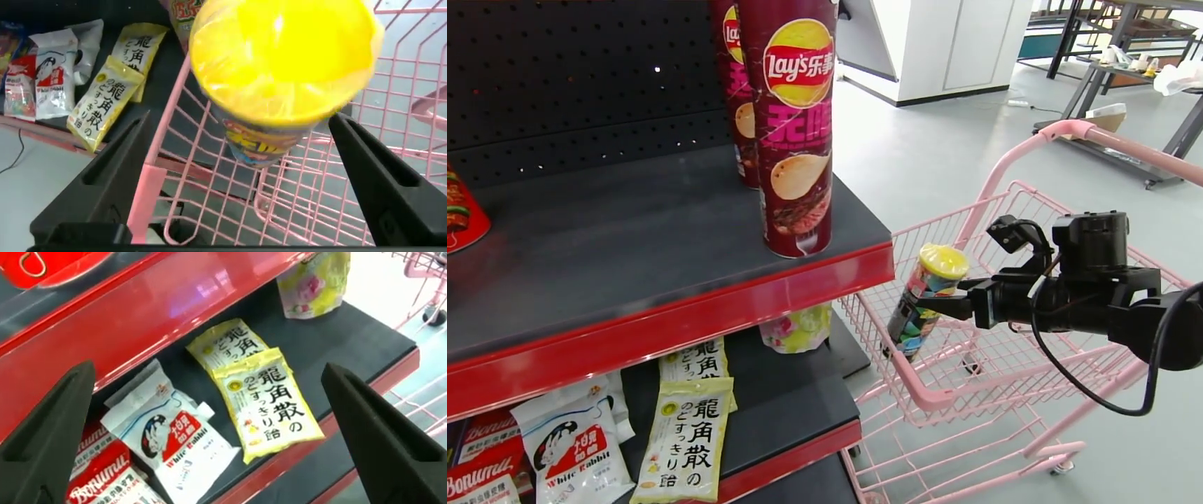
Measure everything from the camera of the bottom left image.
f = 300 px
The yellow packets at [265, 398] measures 12.4 centimetres across.
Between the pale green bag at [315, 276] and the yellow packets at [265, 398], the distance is 25.8 centimetres.
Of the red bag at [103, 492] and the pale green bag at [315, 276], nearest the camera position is the red bag.
